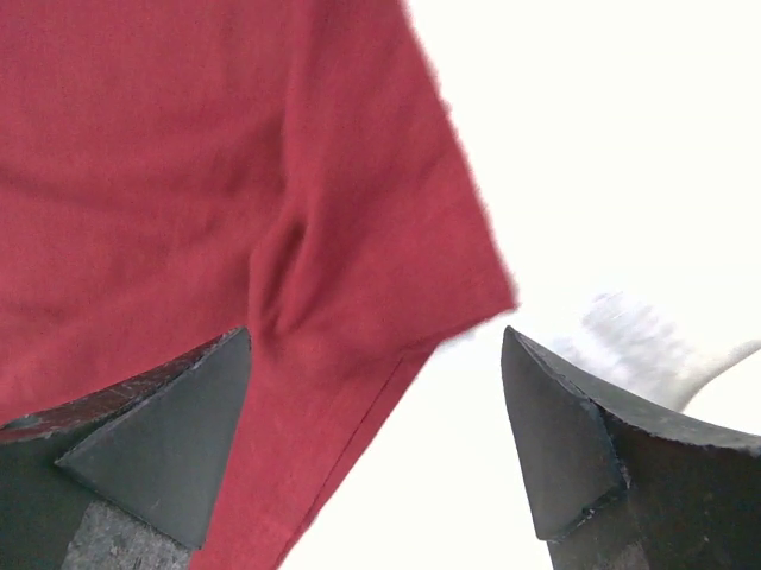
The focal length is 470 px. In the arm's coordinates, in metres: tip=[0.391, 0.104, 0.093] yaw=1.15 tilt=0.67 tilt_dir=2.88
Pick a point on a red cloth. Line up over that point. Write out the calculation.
Red cloth: at (222, 165)
Going straight down, the gripper lands at: (399, 289)
Gap right in the image ≈ -0.080 m
Gap up in the image ≈ 0.057 m
Image right, in the arm's axes = (cos(yaw), sin(yaw)) = (cos(1.15), sin(1.15)) = (0.408, 0.913)
Image up, in the arm's axes = (-sin(yaw), cos(yaw)) = (-0.913, 0.408)
Move = gap right * image right + gap up * image up = -0.080 * (0.408, 0.913) + 0.057 * (-0.913, 0.408) = (-0.085, -0.050) m
Target = tip + move = (0.391, 0.104) + (-0.085, -0.050) = (0.306, 0.054) m
Distance to move = sqrt((-0.085)^2 + (-0.050)^2) = 0.099 m
Lined up before moving (within 0.02 m)? 0.099 >= 0.02, so no
